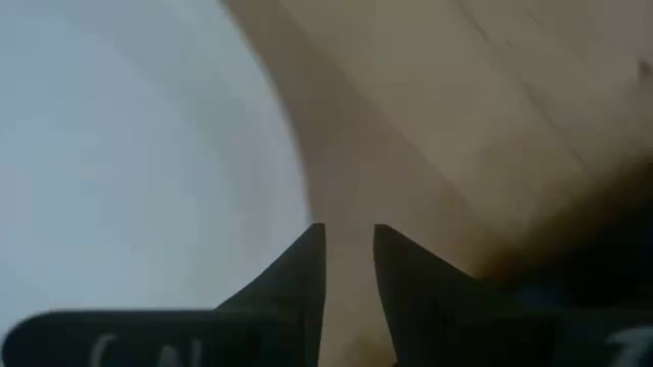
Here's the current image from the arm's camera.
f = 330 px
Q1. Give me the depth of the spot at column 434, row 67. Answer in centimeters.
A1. 13.0 cm from the camera.

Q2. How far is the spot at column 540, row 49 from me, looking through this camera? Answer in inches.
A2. It's roughly 4.9 in from the lens.

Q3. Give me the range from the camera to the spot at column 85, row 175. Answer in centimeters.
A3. The depth is 15.1 cm.

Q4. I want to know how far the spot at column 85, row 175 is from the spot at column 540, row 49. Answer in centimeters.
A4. They're about 20.2 cm apart.

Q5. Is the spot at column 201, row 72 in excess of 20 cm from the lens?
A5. Nope.

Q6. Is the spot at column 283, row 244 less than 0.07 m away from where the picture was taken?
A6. Nope.

